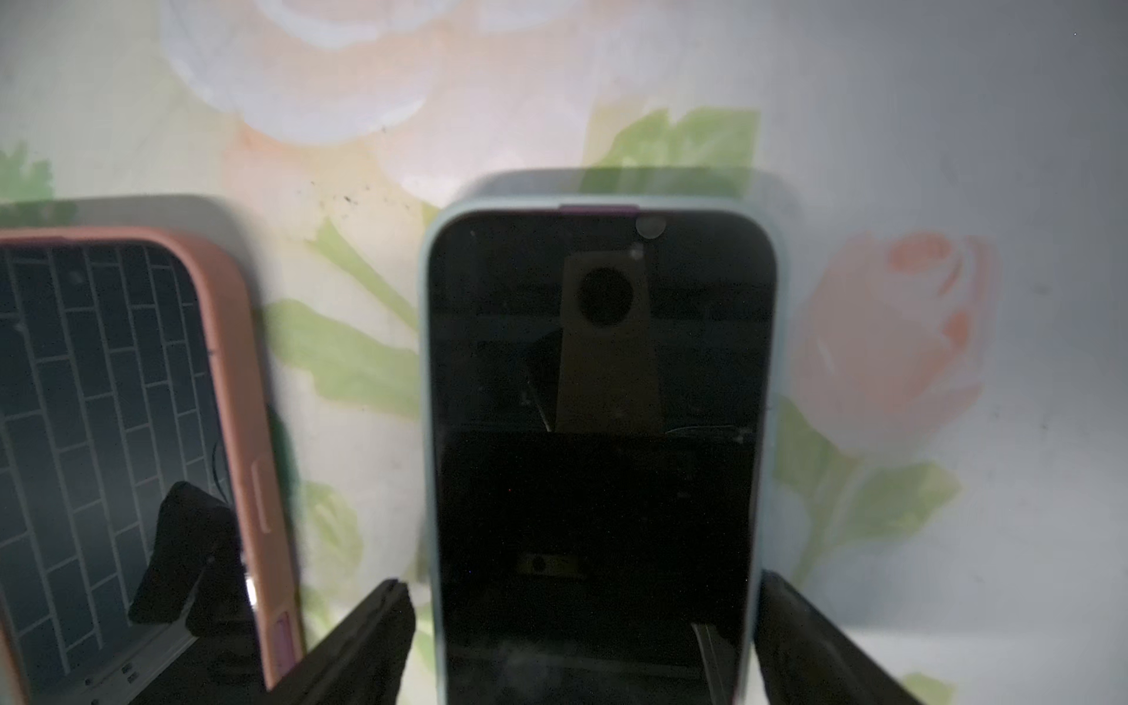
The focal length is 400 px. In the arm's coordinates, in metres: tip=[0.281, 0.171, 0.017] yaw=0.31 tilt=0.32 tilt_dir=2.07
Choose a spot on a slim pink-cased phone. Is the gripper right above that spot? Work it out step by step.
Slim pink-cased phone: at (213, 270)
Going straight down, the gripper lands at: (573, 573)
Error right in the picture ≈ -0.076 m
Error up in the picture ≈ 0.071 m
Picture right, in the arm's axes = (cos(yaw), sin(yaw)) = (cos(0.31), sin(0.31)) = (0.952, 0.305)
Picture up, in the arm's axes = (-sin(yaw), cos(yaw)) = (-0.305, 0.952)
Move = error right × picture right + error up × picture up = -0.076 × (0.952, 0.305) + 0.071 × (-0.305, 0.952) = (-0.094, 0.044) m
New position = tip + move = (0.281, 0.171) + (-0.094, 0.044) = (0.187, 0.215) m
Distance to move = √((-0.094)² + 0.044²) = 0.104 m
Lined up (within 0.02 m)? 0.104 ≥ 0.02, so no
